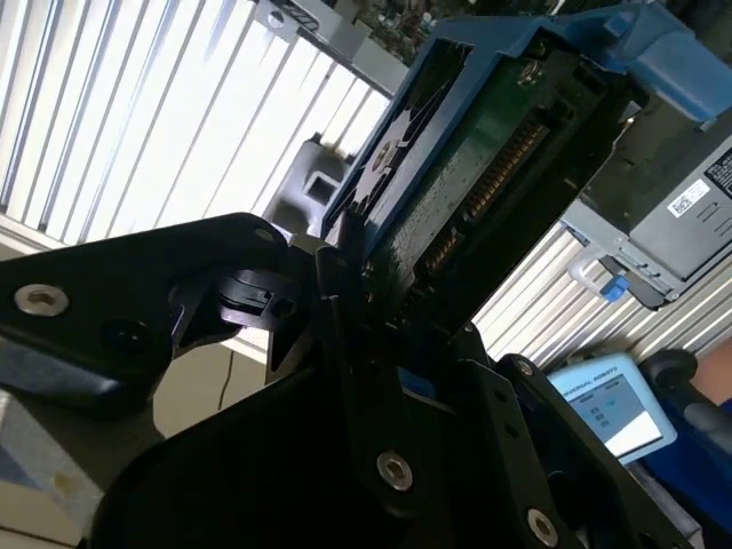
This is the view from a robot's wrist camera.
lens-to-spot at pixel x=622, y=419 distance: 60.1 cm.
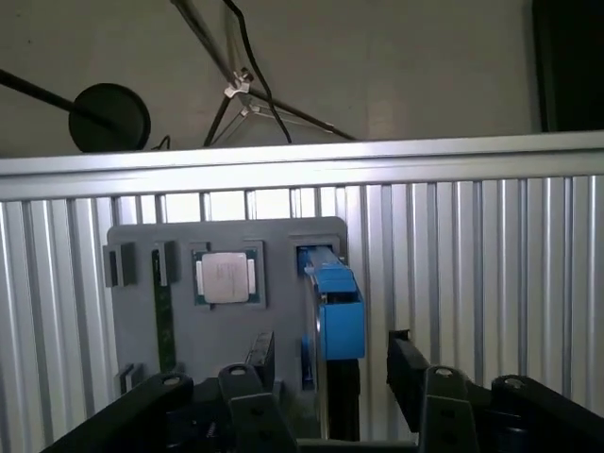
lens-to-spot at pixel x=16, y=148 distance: 115.4 cm.
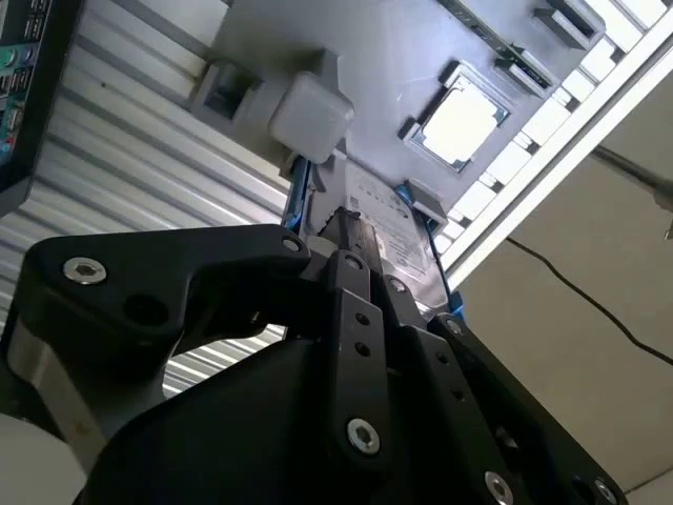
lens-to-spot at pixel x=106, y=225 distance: 35.9 cm.
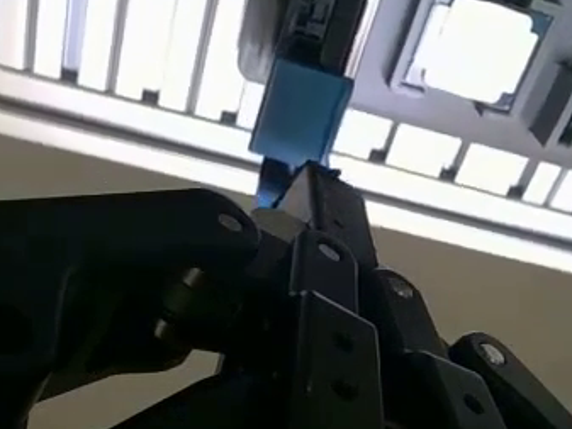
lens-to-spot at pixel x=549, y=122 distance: 31.4 cm.
